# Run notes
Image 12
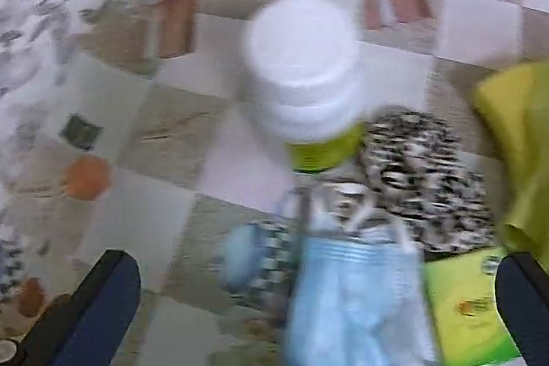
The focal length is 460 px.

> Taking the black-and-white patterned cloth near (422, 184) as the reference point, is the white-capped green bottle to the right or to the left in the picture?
left
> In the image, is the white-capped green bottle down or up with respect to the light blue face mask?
up
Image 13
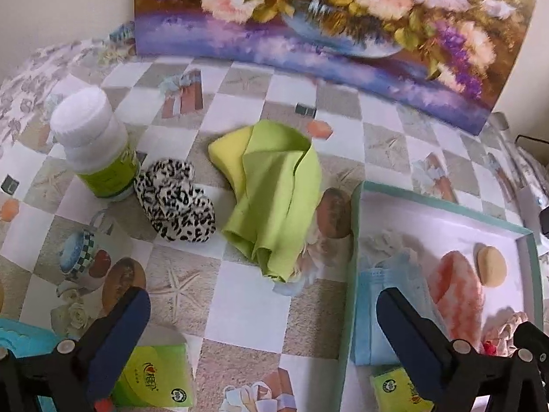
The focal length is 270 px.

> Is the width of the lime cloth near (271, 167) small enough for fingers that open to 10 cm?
Yep.
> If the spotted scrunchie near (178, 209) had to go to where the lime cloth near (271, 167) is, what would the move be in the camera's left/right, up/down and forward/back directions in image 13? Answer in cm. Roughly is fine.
7 to the right, then 3 up, then 0 back
